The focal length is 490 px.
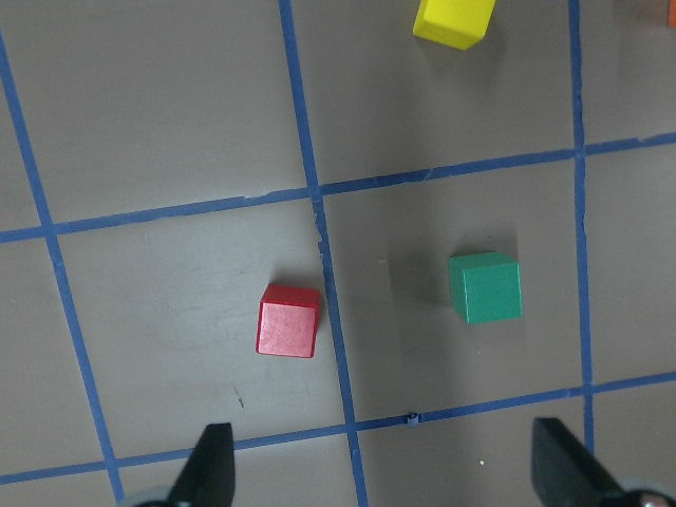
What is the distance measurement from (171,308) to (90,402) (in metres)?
0.126

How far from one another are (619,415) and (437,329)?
21.5 cm

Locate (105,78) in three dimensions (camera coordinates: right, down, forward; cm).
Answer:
(-19.7, -14.8, 40.9)

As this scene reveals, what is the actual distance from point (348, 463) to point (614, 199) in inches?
14.26

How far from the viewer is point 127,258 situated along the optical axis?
0.442 meters

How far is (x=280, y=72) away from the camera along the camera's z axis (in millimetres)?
415

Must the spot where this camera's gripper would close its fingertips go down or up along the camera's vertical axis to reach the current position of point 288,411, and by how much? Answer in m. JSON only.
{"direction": "down", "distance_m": 0.096}

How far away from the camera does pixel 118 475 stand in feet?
1.602

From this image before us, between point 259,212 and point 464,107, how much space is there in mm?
203

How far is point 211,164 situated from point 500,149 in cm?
25.5

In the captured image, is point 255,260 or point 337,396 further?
point 337,396

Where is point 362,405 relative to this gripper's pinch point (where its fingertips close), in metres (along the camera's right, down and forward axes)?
(0.009, 0.090, 0.324)

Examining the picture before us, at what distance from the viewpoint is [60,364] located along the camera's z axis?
0.461 m

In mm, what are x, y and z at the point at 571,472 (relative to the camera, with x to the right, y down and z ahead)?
(56, 53, 119)

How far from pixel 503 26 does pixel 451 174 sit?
0.130 m

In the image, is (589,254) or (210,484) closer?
(210,484)

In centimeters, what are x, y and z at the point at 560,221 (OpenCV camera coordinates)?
(20.3, -3.2, 45.4)

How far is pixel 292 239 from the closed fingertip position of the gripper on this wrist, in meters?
0.300

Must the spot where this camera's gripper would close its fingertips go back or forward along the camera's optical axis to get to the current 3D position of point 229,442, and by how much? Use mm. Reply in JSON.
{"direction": "back", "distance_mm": 20}

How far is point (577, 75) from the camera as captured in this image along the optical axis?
0.427 metres

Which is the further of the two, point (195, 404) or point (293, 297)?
point (195, 404)

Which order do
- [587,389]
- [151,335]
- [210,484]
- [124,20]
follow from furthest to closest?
[587,389], [151,335], [124,20], [210,484]

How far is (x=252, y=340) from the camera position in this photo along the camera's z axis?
1.527 feet

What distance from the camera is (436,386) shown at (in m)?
0.484

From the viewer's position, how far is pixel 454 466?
50.4 cm

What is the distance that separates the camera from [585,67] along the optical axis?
426 mm

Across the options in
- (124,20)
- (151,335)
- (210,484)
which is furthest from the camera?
(151,335)
